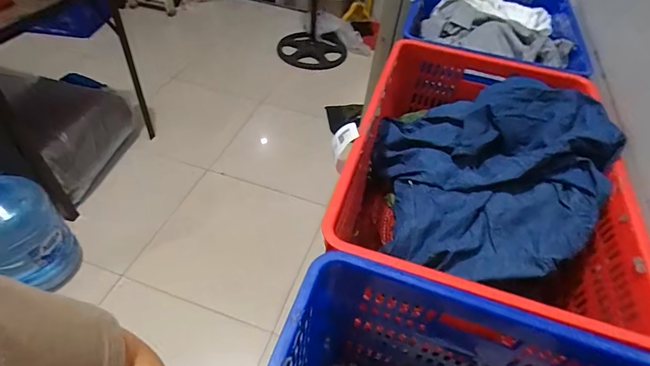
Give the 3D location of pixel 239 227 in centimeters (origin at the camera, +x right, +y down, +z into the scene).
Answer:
(-43.1, 22.2, 188.8)

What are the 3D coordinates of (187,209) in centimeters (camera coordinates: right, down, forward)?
(-69.1, 13.4, 188.3)

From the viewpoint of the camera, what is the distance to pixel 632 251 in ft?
1.661

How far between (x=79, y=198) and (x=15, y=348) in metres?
1.628

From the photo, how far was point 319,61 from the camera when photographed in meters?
2.646

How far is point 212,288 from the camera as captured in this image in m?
1.912

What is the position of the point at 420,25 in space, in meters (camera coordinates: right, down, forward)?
(0.286, -0.473, 1.129)

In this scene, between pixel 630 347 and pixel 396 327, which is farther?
pixel 396 327

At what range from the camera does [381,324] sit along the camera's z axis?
527 millimetres

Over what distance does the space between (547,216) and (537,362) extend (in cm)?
23.7

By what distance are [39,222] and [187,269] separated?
73.0cm

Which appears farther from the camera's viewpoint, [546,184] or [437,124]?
[437,124]

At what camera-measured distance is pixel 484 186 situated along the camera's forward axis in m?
0.654

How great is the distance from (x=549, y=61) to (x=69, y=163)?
5.398 ft

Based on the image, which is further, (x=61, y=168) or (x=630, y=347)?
(x=61, y=168)

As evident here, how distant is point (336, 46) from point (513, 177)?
231.5 centimetres

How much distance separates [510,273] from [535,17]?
0.956m

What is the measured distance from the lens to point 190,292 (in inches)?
74.42

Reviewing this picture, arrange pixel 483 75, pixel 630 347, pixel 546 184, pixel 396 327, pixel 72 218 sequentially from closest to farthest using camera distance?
pixel 630 347 → pixel 396 327 → pixel 546 184 → pixel 483 75 → pixel 72 218

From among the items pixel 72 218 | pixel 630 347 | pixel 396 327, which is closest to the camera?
pixel 630 347

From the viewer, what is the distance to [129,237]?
184.7cm

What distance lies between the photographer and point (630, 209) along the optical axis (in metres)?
0.537

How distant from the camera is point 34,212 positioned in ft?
4.094
